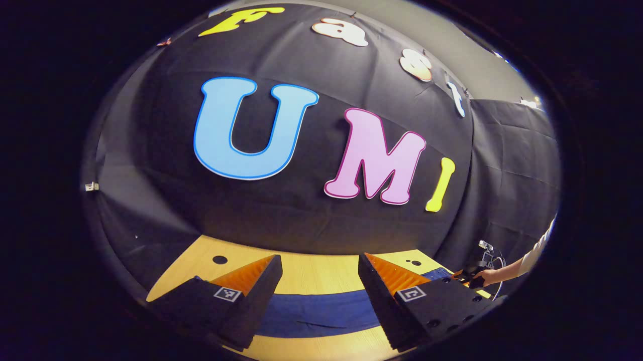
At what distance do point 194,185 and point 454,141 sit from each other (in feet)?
3.448

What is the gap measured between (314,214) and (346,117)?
335 millimetres

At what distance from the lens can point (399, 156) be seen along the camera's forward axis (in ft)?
1.544

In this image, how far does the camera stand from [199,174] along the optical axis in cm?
36.1

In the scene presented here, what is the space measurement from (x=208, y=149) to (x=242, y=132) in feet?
0.356

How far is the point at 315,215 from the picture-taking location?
1.590 feet

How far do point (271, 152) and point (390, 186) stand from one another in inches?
15.28

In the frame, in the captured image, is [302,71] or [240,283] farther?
[302,71]

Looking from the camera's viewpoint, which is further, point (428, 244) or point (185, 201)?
point (428, 244)

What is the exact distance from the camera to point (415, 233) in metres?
0.643

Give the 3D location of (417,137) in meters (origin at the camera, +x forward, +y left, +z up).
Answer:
(0.470, -0.339, 0.187)

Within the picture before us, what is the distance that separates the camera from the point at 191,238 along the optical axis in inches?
17.04

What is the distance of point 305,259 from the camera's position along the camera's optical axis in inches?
21.11

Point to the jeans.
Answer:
(322, 311)

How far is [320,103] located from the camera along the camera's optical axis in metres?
0.380

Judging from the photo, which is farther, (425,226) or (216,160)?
(425,226)

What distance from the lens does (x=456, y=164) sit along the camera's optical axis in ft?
1.916

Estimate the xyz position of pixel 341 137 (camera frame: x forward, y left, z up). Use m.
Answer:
(0.420, -0.057, 0.145)
